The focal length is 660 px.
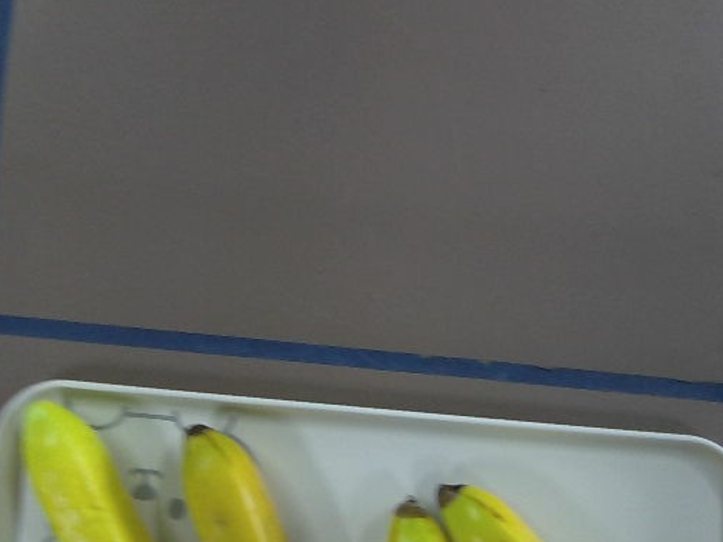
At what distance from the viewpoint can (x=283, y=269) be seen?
379mm

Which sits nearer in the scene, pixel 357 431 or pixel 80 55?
pixel 357 431

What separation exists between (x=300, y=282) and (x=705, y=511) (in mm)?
253

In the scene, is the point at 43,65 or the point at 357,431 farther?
the point at 43,65

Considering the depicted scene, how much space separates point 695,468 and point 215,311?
0.910ft

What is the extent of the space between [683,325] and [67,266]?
348mm

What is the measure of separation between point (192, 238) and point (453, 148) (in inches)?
6.23

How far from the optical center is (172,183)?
0.387 meters

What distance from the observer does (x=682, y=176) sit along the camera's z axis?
37.0 cm

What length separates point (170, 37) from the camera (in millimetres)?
394

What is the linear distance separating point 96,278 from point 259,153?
0.117 m

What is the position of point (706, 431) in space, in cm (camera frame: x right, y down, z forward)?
(18.8, 8.7, 35.6)

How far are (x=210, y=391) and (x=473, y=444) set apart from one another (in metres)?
0.148

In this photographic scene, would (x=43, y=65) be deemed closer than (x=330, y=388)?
No

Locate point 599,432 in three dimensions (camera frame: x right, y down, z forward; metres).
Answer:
(0.127, 0.087, 0.352)

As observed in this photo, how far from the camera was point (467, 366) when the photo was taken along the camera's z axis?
0.368m

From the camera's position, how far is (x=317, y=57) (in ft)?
1.274

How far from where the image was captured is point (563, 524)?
1.168 feet

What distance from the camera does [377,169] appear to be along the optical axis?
1.249 ft

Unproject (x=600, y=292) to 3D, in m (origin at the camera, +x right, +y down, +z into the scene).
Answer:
(0.134, 0.012, 0.367)

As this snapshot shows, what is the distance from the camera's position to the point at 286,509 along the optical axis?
0.364 metres
